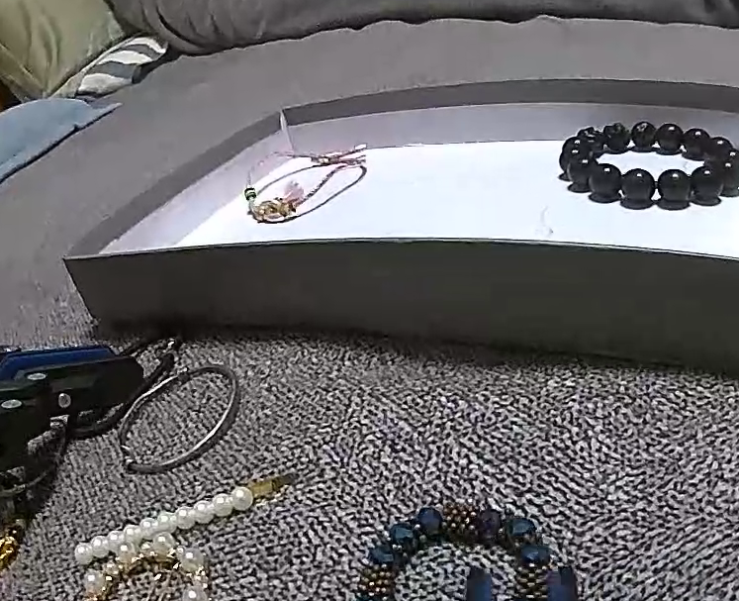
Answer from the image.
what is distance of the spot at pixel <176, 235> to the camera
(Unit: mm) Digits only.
331

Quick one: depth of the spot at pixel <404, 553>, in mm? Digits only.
125

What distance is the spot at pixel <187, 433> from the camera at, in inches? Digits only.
7.4

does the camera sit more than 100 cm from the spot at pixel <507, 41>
no

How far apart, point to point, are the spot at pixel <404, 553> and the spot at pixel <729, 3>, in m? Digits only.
0.707

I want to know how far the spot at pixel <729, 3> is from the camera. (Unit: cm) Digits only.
55.4

